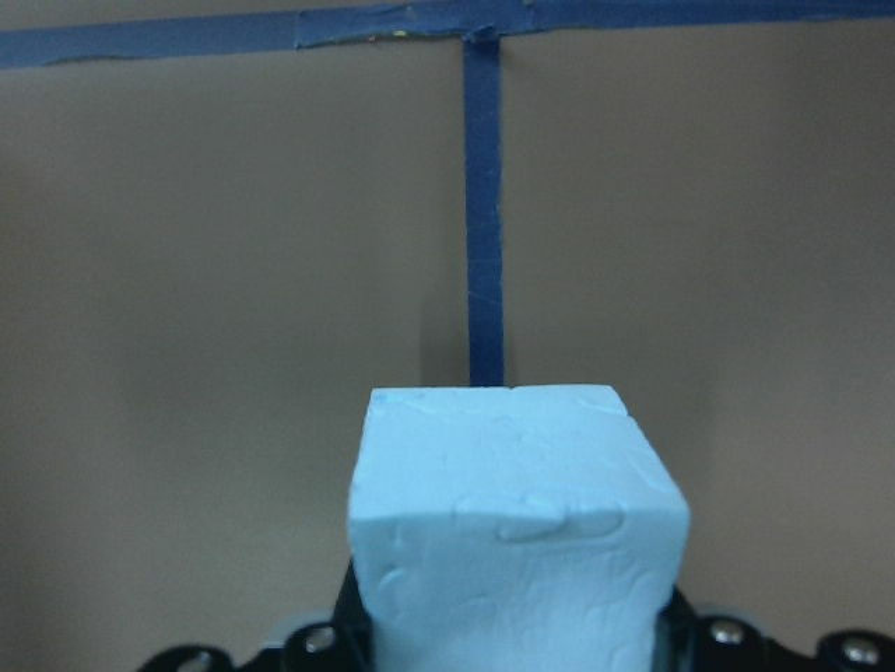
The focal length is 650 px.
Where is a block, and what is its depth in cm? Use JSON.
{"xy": [520, 518], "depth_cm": 11.2}
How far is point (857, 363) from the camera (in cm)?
18.3
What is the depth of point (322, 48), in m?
0.17
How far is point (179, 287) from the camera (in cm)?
19.1
